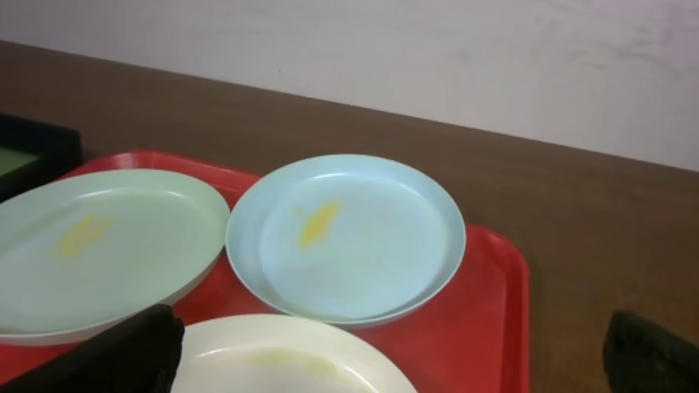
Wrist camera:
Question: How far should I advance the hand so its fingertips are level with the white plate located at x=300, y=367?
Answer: Approximately 12 cm.

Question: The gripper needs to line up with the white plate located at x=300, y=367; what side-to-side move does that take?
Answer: Left: 5 cm.

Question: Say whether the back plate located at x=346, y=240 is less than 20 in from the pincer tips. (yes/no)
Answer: Yes.

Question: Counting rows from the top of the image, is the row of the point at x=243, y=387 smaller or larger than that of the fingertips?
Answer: Larger.

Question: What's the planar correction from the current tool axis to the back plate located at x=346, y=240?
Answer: Left: 4 cm, down: 13 cm.

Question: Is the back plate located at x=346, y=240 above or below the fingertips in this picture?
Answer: Above.

